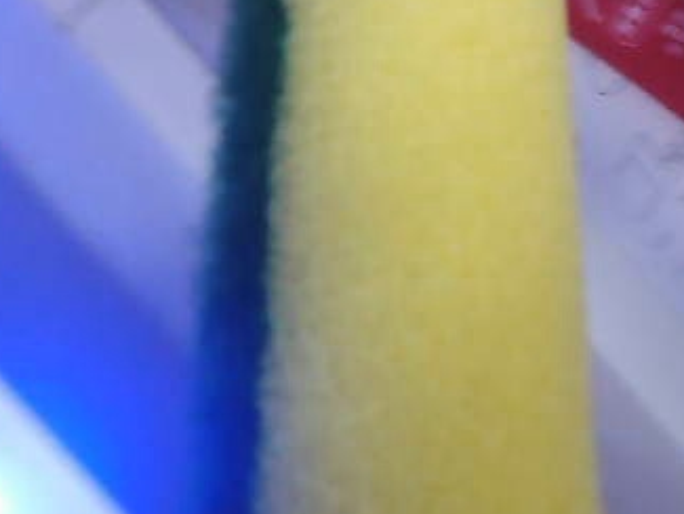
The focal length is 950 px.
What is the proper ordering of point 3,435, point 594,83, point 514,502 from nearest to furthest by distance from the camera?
point 514,502 → point 3,435 → point 594,83

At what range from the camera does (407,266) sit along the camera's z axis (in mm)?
69

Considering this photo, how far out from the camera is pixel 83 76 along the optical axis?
0.21m

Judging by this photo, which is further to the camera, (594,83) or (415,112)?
(594,83)

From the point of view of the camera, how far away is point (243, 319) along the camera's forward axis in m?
0.07

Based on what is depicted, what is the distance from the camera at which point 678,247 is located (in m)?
0.24

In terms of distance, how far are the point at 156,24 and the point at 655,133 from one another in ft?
0.40

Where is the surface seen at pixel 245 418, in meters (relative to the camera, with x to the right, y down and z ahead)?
(-0.007, 0.011, 0.070)

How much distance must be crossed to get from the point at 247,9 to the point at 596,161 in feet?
0.58

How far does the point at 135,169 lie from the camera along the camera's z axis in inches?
7.88

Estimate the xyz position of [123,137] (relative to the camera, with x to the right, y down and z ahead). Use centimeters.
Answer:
(-4.4, -2.4, 20.4)

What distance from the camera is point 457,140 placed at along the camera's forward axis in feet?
0.24

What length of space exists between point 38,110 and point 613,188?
0.452 ft

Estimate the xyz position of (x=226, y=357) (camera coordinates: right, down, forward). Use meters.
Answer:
(-0.008, 0.007, 0.072)

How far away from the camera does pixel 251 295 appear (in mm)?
73

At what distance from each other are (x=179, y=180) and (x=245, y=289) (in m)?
0.14

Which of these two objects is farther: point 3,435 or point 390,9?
point 3,435

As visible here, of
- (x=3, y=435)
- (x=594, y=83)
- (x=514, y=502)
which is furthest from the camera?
(x=594, y=83)

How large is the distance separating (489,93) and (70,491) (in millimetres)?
102

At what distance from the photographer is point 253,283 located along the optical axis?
0.07 meters

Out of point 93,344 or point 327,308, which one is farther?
point 93,344

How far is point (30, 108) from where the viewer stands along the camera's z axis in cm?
19.0
